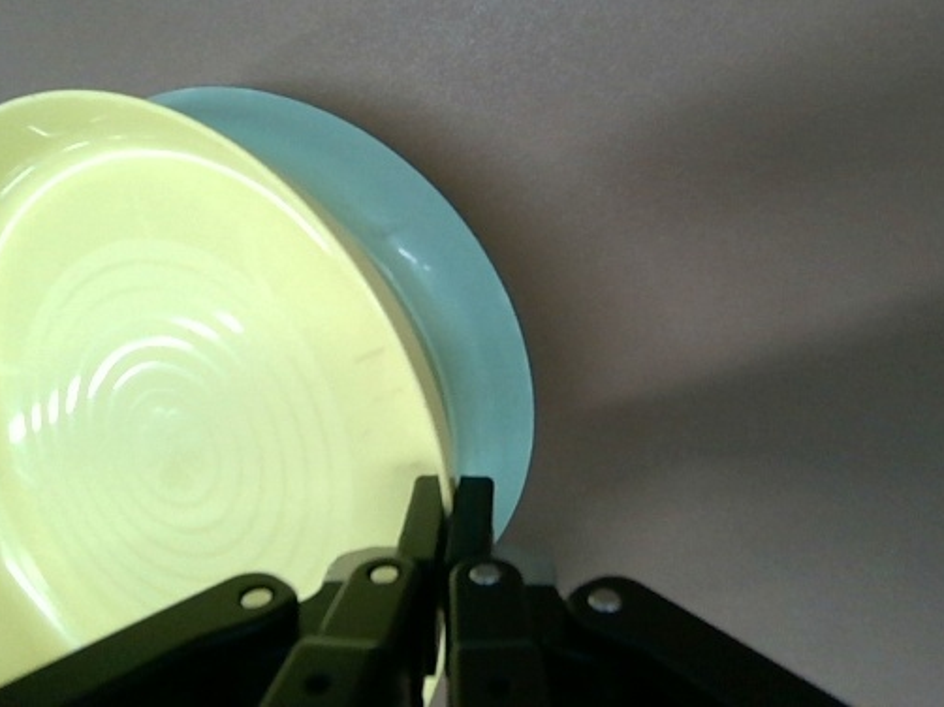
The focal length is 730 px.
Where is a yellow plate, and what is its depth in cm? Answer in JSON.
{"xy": [147, 390], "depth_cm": 18.3}
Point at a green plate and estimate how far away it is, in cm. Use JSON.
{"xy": [456, 277], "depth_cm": 18.3}
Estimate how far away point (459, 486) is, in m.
0.151
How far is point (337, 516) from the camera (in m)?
0.174
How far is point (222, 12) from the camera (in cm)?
19.6
